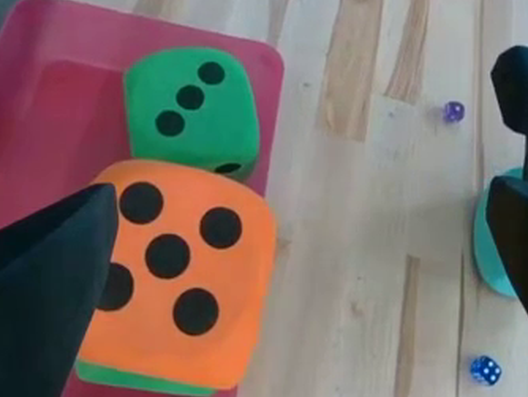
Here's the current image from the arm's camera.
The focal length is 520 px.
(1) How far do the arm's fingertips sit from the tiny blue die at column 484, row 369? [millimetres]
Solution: about 315 millimetres
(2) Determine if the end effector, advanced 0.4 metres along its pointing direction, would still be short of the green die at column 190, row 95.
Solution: no
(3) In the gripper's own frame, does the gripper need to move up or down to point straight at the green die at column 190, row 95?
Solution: down
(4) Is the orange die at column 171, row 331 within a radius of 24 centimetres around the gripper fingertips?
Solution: yes
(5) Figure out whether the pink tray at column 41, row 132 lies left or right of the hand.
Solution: left
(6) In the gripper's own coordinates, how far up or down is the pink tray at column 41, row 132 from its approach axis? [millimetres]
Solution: 81 millimetres down
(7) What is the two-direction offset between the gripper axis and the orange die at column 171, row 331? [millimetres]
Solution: 45 millimetres to the left, then 80 millimetres down
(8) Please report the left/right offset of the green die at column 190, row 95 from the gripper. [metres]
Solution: 0.057 metres to the left
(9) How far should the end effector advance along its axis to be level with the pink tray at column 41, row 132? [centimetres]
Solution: about 24.9 centimetres
